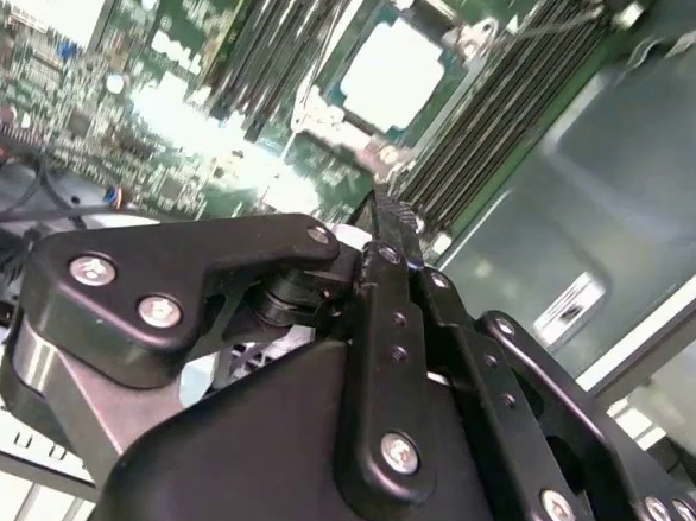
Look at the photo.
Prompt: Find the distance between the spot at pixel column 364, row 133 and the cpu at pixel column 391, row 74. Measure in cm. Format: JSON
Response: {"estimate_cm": 3.5}

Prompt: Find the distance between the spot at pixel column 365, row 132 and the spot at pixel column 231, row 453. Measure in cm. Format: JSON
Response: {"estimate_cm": 22.2}

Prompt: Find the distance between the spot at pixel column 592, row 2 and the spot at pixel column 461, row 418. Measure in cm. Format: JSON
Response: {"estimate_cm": 23.1}

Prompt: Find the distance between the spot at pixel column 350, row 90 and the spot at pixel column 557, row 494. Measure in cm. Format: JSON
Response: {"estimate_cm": 21.7}

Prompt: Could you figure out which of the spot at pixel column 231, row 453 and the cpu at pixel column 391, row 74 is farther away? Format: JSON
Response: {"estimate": "cpu at pixel column 391, row 74"}

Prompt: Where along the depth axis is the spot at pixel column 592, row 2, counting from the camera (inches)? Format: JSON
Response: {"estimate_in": 8.9}

